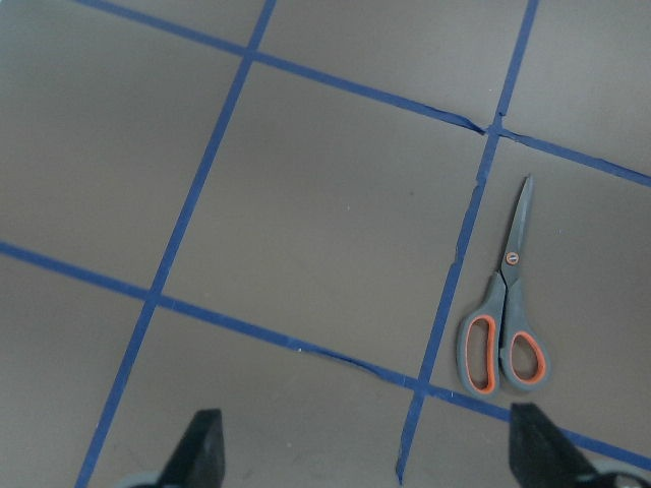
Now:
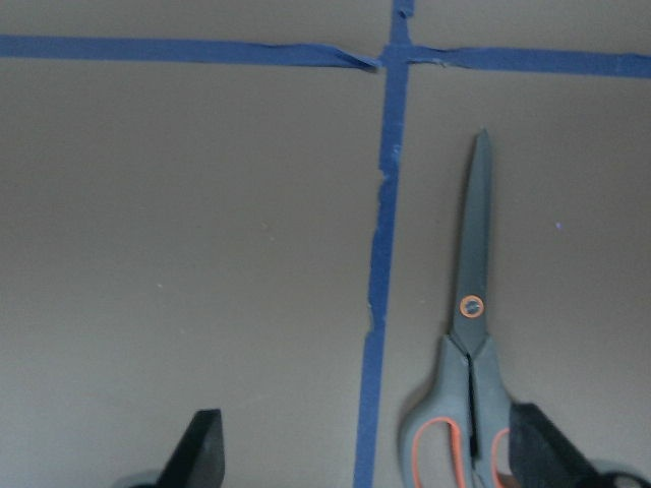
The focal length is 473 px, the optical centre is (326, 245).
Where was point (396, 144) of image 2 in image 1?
[486, 170]
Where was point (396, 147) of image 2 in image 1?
[486, 171]
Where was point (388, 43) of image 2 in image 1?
[491, 124]
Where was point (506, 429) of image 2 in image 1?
[521, 332]
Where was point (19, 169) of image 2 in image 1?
[294, 131]
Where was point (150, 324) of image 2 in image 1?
[336, 227]
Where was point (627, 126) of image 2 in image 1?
[597, 190]
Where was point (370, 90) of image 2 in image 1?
[479, 142]
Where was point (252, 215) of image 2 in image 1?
[407, 184]
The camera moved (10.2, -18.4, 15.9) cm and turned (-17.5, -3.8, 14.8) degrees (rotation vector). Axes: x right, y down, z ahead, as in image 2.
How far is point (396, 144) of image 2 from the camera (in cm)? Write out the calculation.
Same point in image 1: (486, 170)
Lens distortion: small
Without the rotation = (486, 170) rotated by (17.5, 3.8, -14.8) degrees = (495, -45)
Shift in y = -45 − 144 = -189 px
Pixels from centre = -45 − 245 = -290 px
Depth = (focal length × move down − pixels from centre × move ahead) / shift = (473 × (-18.4) − (-290) × 15.9) / (-189) = (-8703.2 − (-4611)) / (-189) = -4092.2 / (-189) = 21.7 cm
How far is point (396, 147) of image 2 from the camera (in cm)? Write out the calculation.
Same point in image 1: (486, 171)
Lens distortion: small
Without the rotation = (486, 171) rotated by (17.5, 3.8, -14.8) degrees = (495, -43)
Shift in y = -43 − 147 = -190 px
Pixels from centre = -43 − 245 = -288 px
Depth = (focal length × move down − pixels from centre × move ahead) / shift = (473 × (-18.4) − (-288) × 15.9) / (-190) = (-8703.2 − (-4579.2)) / (-190) = -4124 / (-190) = 21.7 cm
